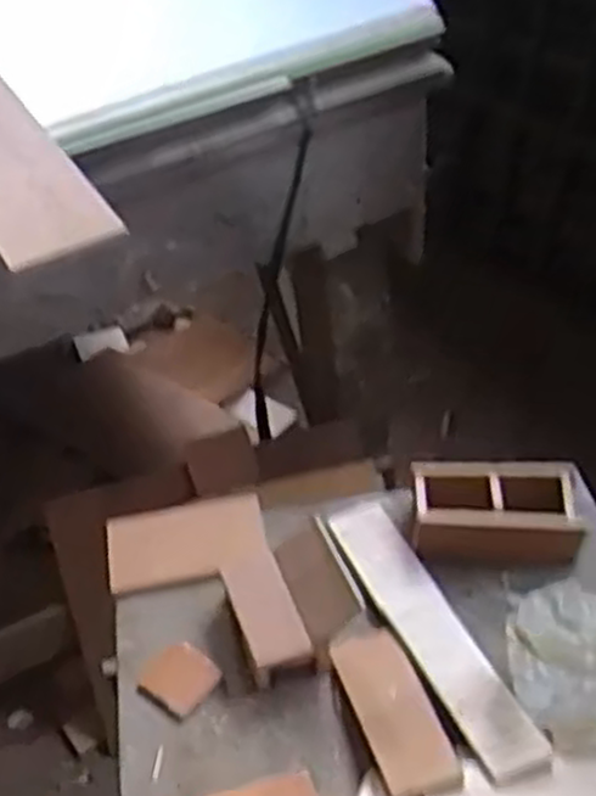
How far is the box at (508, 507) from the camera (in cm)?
65.5
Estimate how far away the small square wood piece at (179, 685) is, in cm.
59.8
